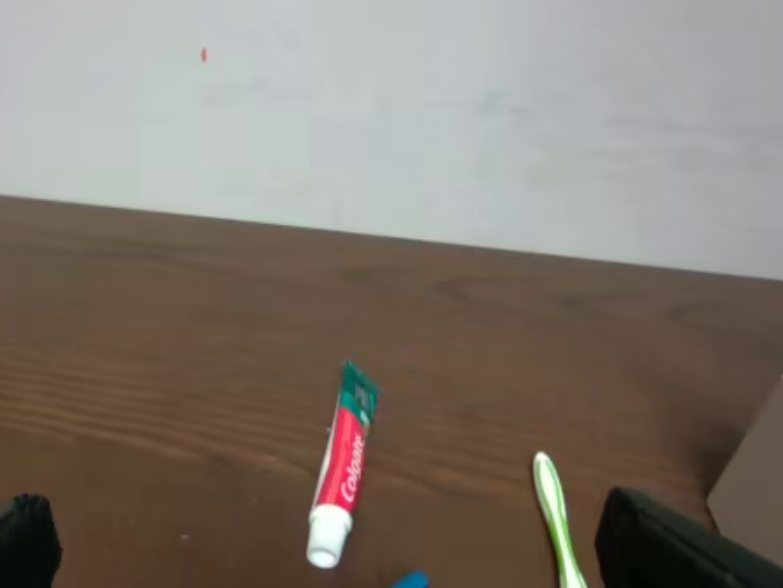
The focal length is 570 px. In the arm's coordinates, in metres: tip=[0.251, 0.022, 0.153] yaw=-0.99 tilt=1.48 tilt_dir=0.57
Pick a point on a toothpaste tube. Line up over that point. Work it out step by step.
Toothpaste tube: pixel (342, 465)
Going straight down, the gripper lands: below the picture
Error right in the picture ≈ 0.027 m
Error up in the picture ≈ 0.156 m
Picture right, in the arm's axes = (cos(yaw), sin(yaw)) = (cos(-0.99), sin(-0.99)) = (0.549, -0.836)
Picture up, in the arm's axes = (-sin(yaw), cos(yaw)) = (0.836, 0.549)
Move = error right × picture right + error up × picture up = 0.027 × (0.549, -0.836) + 0.156 × (0.836, 0.549) = (0.145, 0.063) m
Goal = tip + move = (0.251, 0.022) + (0.145, 0.063) = (0.396, 0.085) m
Distance to move = √(0.145² + 0.063²) = 0.158 m
Lined up to begin with (within 0.02 m)? 0.158 ≥ 0.02, so no
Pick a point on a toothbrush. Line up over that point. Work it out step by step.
Toothbrush: pixel (558, 521)
Going straight down, the gripper lands: below the picture
Error right in the picture ≈ 0.140 m
Error up in the picture ≈ 0.134 m
Picture right, in the arm's axes = (cos(yaw), sin(yaw)) = (cos(-0.99), sin(-0.99)) = (0.549, -0.836)
Picture up, in the arm's axes = (-sin(yaw), cos(yaw)) = (0.836, 0.549)
Move = error right × picture right + error up × picture up = 0.140 × (0.549, -0.836) + 0.134 × (0.836, 0.549) = (0.189, -0.043) m
Goal = tip + move = (0.251, 0.022) + (0.189, -0.043) = (0.440, -0.021) m
Distance to move = √(0.189² + (-0.043)²) = 0.194 m
Lined up to begin with (within 0.02 m)? 0.194 ≥ 0.02, so no
